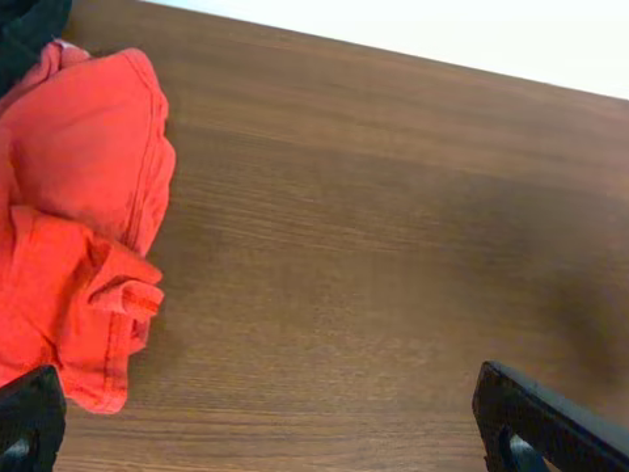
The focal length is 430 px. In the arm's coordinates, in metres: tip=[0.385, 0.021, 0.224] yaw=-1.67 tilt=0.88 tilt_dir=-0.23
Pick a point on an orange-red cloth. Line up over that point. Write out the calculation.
Orange-red cloth: pixel (4, 279)
Spot straight below the gripper: (218, 412)
Error right in the image ≈ -0.136 m
Error up in the image ≈ 0.070 m
Image right, in the arm's axes = (cos(yaw), sin(yaw)) = (cos(-1.67), sin(-1.67)) = (-0.099, -0.995)
Image up, in the arm's axes = (-sin(yaw), cos(yaw)) = (0.995, -0.099)
Move = error right × image right + error up × image up = -0.136 × (-0.099, -0.995) + 0.070 × (0.995, -0.099) = (0.083, 0.128) m
Target = tip + move = (0.385, 0.021) + (0.083, 0.128) = (0.468, 0.149) m
Distance to move = √(0.083² + 0.128²) = 0.153 m
Lined up before the move (within 0.02 m)? 0.153 ≥ 0.02, so no
